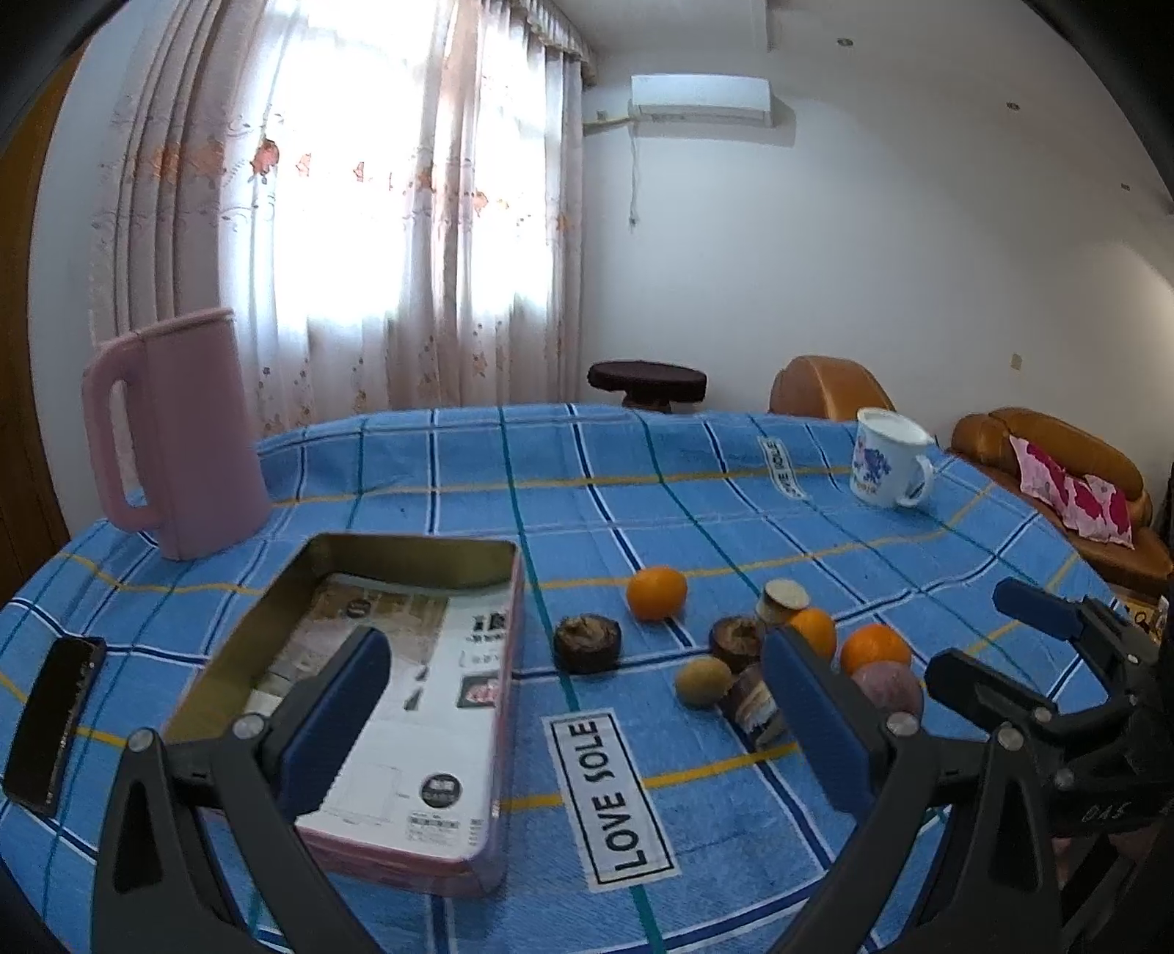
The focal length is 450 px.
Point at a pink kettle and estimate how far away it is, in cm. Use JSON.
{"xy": [197, 465], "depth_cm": 28.6}
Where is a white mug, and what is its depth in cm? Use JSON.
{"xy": [890, 442], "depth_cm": 40.5}
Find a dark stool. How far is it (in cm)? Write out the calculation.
Position in the image: (650, 385)
Edge pixels: (587, 377), (705, 394)
Size in pixels = √((705 - 587)² + (394 - 377)²) = 119 px
Actual size ≈ 58.8 cm
Depth = focal length · actual size / size in pixels = 450 · 58.8 / 119 = 222.4 cm
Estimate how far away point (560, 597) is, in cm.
29.7
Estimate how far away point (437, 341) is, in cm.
140.8
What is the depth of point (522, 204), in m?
1.742
